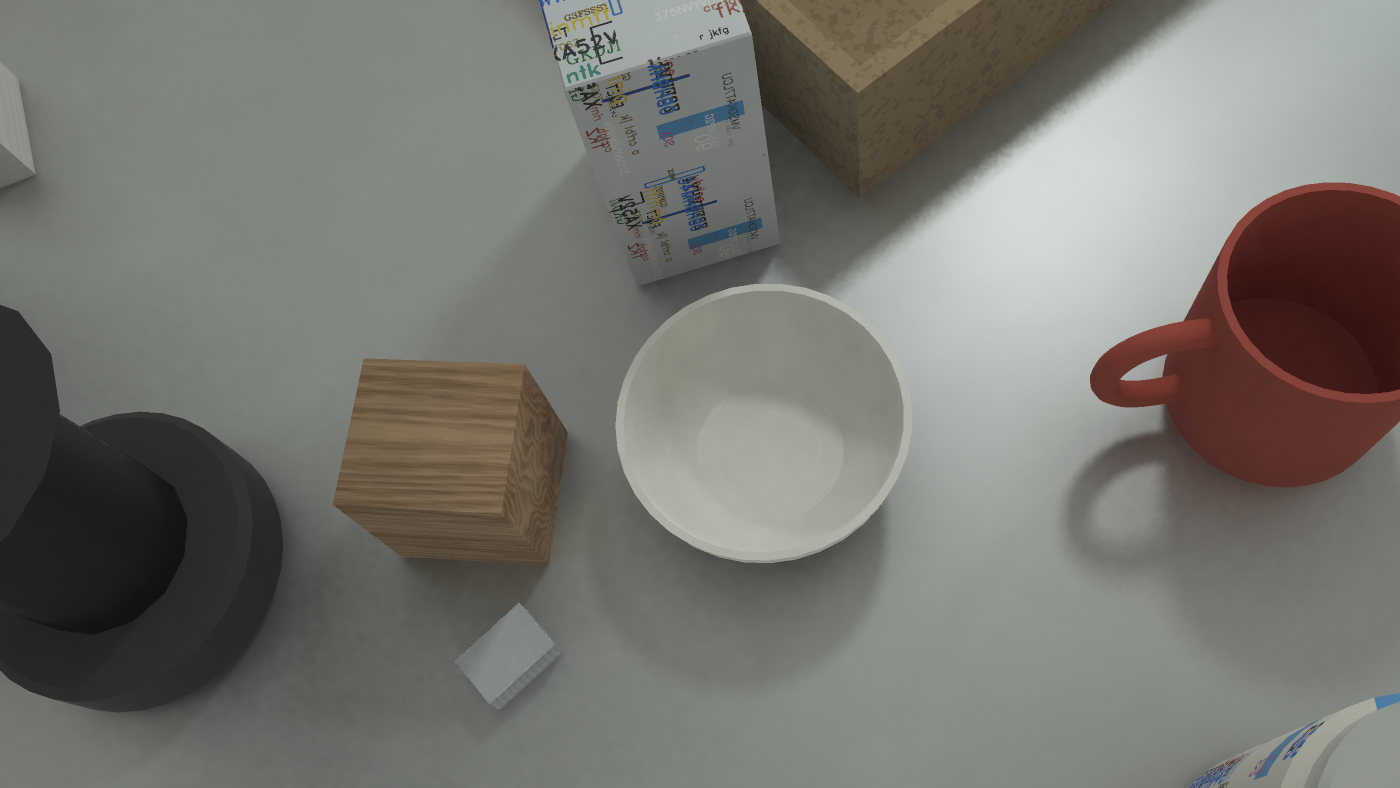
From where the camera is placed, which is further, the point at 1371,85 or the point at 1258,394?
the point at 1371,85

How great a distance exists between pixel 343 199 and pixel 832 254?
0.23m

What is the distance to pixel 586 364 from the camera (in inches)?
20.46

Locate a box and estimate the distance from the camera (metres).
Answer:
[669,126], 0.436 metres

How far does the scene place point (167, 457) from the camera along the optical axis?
1.601 ft

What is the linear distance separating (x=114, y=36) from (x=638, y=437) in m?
0.37

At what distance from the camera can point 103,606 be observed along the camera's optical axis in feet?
1.46

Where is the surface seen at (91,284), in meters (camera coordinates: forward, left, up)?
(0.567, 0.278, 0.050)

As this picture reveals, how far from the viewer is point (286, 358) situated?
0.54m

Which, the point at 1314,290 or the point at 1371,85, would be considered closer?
the point at 1314,290

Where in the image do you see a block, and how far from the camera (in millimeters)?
[453,461], 435 millimeters

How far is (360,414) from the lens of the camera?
1.464 feet

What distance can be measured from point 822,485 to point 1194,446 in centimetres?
14.1

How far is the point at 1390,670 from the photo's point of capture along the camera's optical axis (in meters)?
0.43

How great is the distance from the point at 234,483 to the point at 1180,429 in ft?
1.20

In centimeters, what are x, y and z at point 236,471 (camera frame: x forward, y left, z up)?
(48.5, 18.1, -3.0)

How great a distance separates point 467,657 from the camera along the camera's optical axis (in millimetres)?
463

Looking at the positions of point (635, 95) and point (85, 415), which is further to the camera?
point (85, 415)

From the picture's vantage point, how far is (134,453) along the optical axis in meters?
0.49
